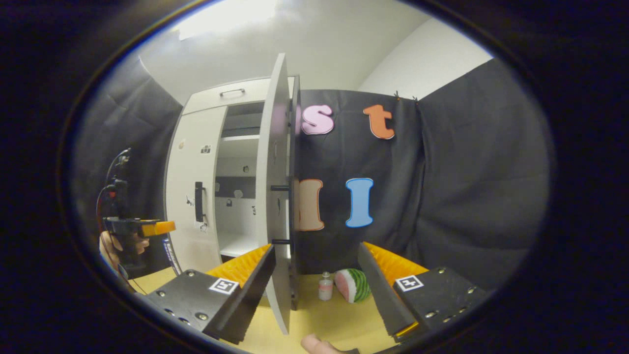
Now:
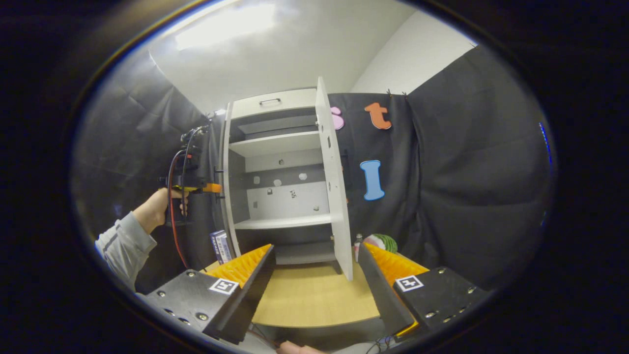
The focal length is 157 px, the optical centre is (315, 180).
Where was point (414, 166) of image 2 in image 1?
[414, 190]
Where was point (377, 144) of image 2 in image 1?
[372, 157]
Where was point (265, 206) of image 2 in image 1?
[222, 220]
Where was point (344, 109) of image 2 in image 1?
[337, 109]
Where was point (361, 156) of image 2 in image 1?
[350, 171]
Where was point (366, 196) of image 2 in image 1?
[349, 223]
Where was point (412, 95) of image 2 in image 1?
[424, 101]
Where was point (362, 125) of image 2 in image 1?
[357, 131]
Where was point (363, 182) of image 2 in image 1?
[347, 204]
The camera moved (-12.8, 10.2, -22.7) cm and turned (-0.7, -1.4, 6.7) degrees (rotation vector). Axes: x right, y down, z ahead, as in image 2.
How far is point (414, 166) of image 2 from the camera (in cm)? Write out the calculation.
Match in image 1: (414, 190)
Lens distortion: too large to triangulate
Estimated depth ≈ 102.7 cm
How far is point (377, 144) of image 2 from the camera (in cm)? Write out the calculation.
Match in image 1: (372, 157)
Lens distortion: too large to triangulate
Estimated depth ≈ 107.0 cm
